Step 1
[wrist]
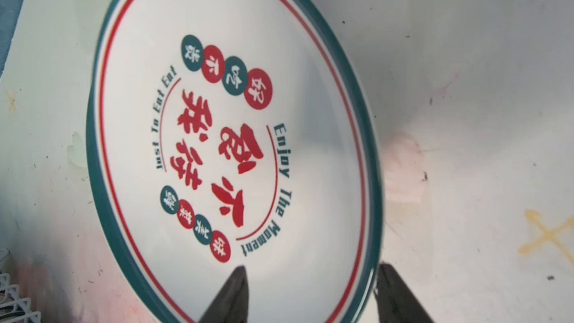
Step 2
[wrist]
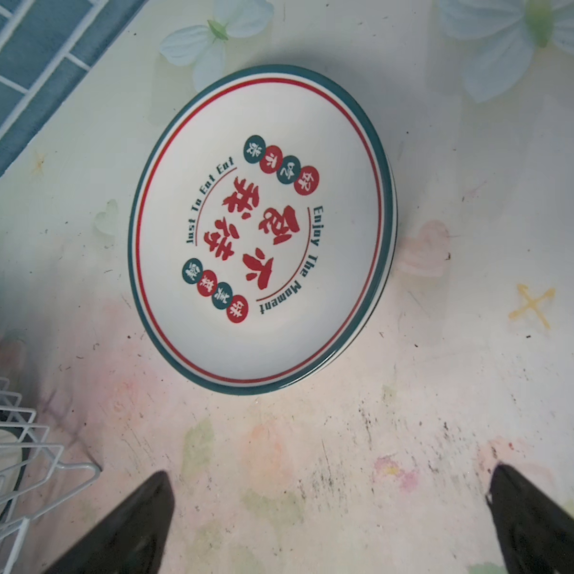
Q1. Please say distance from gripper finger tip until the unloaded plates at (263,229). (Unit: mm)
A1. About 174 mm

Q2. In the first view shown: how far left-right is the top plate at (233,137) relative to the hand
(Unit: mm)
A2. Left: 43 mm

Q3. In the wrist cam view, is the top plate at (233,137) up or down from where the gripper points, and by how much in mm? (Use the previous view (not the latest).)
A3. Up: 5 mm

